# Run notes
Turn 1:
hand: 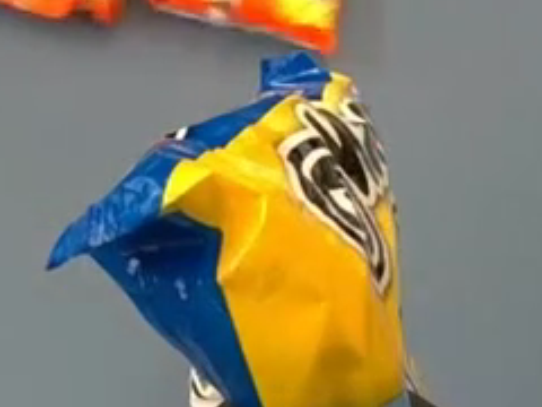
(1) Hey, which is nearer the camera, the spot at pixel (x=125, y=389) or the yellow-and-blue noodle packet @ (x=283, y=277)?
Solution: The yellow-and-blue noodle packet @ (x=283, y=277)
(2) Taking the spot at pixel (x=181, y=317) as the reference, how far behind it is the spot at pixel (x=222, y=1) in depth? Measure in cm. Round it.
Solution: 33 cm
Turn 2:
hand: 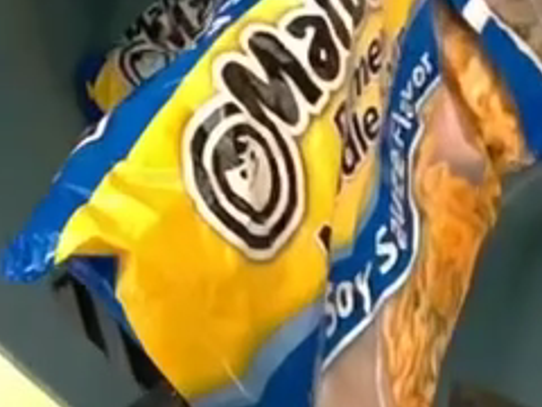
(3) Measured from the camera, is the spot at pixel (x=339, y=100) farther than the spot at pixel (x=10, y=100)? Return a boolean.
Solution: False
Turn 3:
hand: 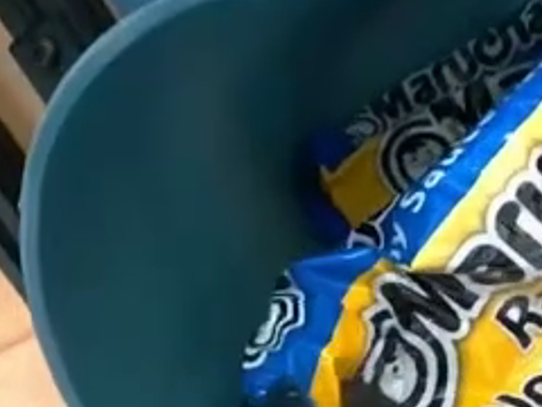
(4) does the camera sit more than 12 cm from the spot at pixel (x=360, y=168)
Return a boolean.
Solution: True
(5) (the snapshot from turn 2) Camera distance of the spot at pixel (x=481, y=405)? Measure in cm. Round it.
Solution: 9 cm
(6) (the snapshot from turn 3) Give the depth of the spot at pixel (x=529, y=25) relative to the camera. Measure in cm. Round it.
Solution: 16 cm
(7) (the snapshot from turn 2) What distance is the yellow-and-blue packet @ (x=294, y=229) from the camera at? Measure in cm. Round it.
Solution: 11 cm
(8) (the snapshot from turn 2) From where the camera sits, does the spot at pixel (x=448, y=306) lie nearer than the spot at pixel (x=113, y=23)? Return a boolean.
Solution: True
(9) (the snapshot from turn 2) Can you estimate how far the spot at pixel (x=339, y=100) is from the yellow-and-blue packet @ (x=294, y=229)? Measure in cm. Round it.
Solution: 3 cm
